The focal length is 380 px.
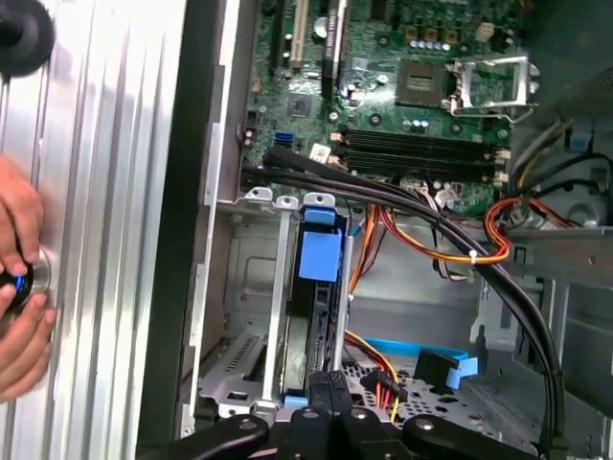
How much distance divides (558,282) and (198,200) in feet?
0.788

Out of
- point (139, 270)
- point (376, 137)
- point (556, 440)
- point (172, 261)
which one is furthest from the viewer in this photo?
point (139, 270)

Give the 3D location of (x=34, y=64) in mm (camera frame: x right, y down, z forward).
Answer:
(-274, -170, 376)

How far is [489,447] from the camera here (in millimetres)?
96

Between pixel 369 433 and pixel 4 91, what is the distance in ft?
1.540

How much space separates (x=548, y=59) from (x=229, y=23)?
0.265 metres

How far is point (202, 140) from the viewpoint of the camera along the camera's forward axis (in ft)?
0.649

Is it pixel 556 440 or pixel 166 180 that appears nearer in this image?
pixel 166 180

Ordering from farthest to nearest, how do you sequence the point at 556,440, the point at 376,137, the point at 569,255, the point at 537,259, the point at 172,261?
the point at 376,137
the point at 537,259
the point at 569,255
the point at 556,440
the point at 172,261

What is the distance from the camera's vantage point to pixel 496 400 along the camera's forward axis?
1.010 feet

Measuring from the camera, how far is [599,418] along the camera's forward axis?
8.50 inches

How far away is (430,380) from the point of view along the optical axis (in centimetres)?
16.3

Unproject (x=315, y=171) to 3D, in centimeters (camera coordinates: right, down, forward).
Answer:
(0.7, -4.7, 28.2)

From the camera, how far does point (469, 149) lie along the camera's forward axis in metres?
0.343

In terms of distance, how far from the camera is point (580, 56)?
0.882ft

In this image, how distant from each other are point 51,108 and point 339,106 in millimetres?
289

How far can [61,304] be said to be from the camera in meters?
0.375

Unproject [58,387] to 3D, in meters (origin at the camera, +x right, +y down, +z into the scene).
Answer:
(-0.247, 0.153, 0.374)

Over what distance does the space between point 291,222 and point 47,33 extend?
1.157 feet

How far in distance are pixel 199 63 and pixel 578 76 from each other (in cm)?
26.2

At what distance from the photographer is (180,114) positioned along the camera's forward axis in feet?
0.648

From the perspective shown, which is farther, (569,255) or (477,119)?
(477,119)

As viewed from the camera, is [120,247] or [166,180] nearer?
[166,180]
